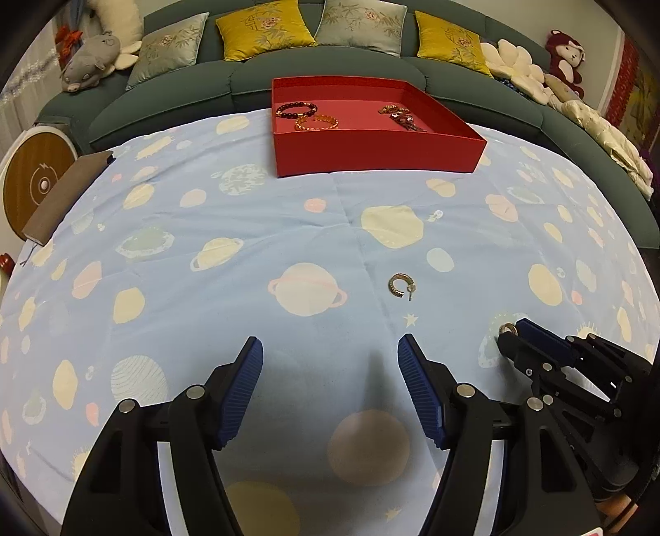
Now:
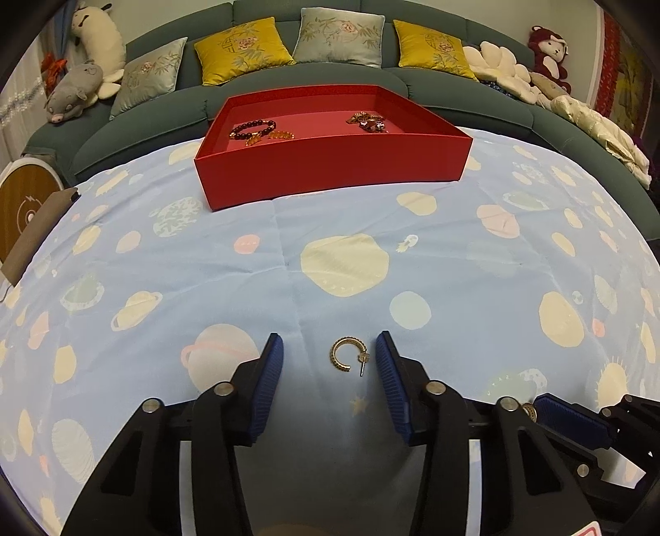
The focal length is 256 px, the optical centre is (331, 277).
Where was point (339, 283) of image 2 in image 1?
[390, 238]
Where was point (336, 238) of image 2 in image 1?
[385, 207]
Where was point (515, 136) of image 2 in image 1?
[523, 136]
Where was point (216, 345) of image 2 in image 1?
[301, 277]
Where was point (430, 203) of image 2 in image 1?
[451, 189]
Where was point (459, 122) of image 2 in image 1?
[472, 116]
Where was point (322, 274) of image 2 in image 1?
[377, 231]
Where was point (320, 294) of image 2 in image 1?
[377, 244]
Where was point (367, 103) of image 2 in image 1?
[395, 96]
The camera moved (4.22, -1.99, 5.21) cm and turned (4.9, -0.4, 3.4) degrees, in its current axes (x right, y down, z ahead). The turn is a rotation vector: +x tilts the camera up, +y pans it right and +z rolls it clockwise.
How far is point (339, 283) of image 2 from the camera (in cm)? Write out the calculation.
In image 1: (390, 238)
Lens distortion: small
Without the rotation = (390, 238) rotated by (-4.9, 0.4, -3.4) degrees = (390, 257)
Disparity in x = 390 - 339 = 51 px
Pixels from centre = 390 - 331 = 59 px
Depth = (focal length * move right - pixels from centre * move ahead) / disparity = (256 * 4.22 - 59 * 5.21) / 51 = (1080.32 - 307.39) / 51 = 772.93 / 51 = 15.2 cm
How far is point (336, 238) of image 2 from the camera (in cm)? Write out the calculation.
In image 1: (385, 207)
Lens distortion: small
Without the rotation = (385, 207) rotated by (-4.9, 0.4, -3.4) degrees = (382, 227)
Disparity in x = 382 - 336 = 46 px
Pixels from centre = 382 - 331 = 51 px
Depth = (focal length * move right - pixels from centre * move ahead) / disparity = (256 * 4.22 - 51 * 5.21) / 46 = (1080.32 - 265.71) / 46 = 814.61 / 46 = 17.7 cm
